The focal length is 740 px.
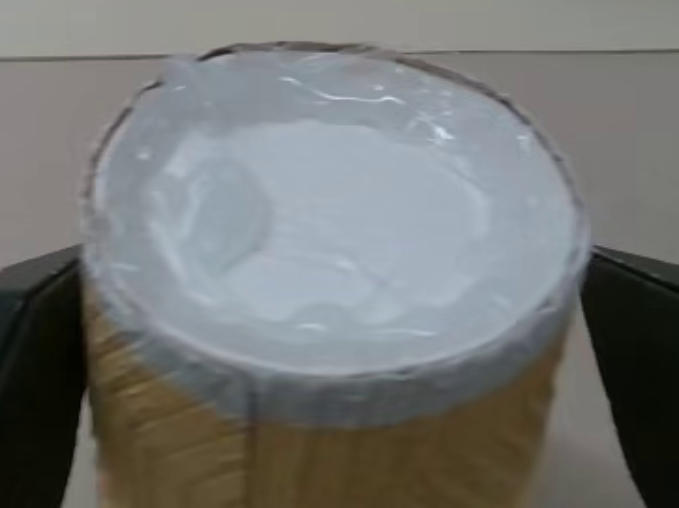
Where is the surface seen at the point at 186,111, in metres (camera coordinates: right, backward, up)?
(-0.019, -0.092, 0.018)

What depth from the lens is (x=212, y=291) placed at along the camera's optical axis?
7.2cm

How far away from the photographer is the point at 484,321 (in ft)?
0.237

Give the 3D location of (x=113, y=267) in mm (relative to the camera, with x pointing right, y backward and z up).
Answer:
(-22, -72, -1)

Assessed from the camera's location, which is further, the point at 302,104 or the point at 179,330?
the point at 302,104

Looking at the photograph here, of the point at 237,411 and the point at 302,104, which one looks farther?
the point at 302,104

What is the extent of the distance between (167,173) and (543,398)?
4.8 centimetres

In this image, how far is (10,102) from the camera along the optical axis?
0.221m

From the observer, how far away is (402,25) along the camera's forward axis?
265 millimetres

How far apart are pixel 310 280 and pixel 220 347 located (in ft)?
0.043

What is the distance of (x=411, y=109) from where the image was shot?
9.5 centimetres

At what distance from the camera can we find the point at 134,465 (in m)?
0.077

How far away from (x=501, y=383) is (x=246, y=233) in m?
0.030

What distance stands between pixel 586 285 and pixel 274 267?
44mm

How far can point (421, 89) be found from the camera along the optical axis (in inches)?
3.82

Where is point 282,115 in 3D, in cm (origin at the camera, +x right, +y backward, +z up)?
(-0.7, -9.4, 1.8)

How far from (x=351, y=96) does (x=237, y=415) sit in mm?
47

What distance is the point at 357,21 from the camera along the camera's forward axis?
267mm

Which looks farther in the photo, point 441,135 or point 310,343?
point 441,135

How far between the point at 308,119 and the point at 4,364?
0.155 ft

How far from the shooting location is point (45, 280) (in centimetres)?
8.1
